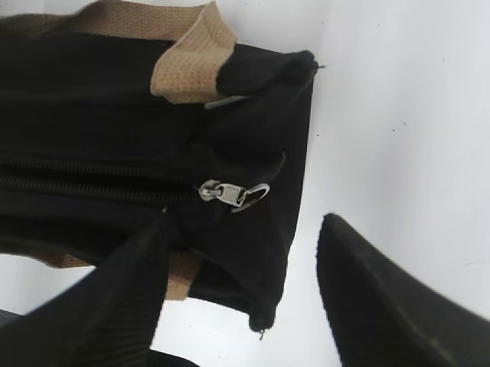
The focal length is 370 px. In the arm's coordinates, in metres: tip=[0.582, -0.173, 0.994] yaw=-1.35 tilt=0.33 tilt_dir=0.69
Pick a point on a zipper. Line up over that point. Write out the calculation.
Zipper: pixel (233, 193)
Where the gripper would land: (259, 206)
Error right in the picture ≈ -0.009 m
Error up in the picture ≈ 0.010 m
Picture right, in the arm's axes = (cos(yaw), sin(yaw)) = (cos(-1.35), sin(-1.35)) = (0.219, -0.976)
Picture up, in the arm's axes = (-sin(yaw), cos(yaw)) = (0.976, 0.219)
Move = error right × picture right + error up × picture up = -0.009 × (0.219, -0.976) + 0.010 × (0.976, 0.219) = (0.008, 0.011) m
New position = tip + move = (0.582, -0.173) + (0.008, 0.011) = (0.590, -0.162) m
Length of the move = √(0.008² + 0.011²) = 0.014 m
Already lined up (within 0.02 m)? 0.014 < 0.02, so yes
